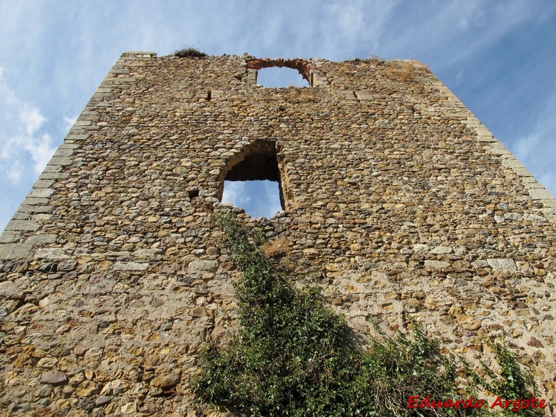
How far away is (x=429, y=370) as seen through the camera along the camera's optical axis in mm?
3508

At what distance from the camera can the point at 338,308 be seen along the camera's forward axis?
157 inches

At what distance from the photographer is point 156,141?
5.68 m

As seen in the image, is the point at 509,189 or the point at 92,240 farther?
the point at 509,189

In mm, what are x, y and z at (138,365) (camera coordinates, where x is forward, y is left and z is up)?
(3453, 1318, -1489)

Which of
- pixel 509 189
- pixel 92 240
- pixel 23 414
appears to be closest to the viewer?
pixel 23 414

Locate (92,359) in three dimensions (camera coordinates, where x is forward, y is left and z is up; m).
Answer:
(3.46, 1.76, -1.43)

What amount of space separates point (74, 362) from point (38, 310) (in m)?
0.75

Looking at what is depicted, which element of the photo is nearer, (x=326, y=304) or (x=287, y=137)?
(x=326, y=304)

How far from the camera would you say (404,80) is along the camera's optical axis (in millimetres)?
7480

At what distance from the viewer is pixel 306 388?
3.24m

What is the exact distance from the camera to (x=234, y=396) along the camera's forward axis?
10.6 ft

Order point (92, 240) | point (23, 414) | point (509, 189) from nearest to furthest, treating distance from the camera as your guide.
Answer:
point (23, 414), point (92, 240), point (509, 189)

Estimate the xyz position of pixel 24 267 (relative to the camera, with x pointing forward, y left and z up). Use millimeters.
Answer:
(4074, 2827, -655)

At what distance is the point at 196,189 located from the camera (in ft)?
16.5

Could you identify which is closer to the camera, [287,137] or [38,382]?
[38,382]

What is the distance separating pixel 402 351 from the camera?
3.68 meters

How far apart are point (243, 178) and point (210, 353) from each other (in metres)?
3.39

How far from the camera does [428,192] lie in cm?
525

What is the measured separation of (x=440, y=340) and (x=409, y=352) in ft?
1.37

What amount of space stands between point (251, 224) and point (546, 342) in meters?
3.49

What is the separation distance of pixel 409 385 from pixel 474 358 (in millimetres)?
846

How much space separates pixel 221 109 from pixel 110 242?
10.1 ft
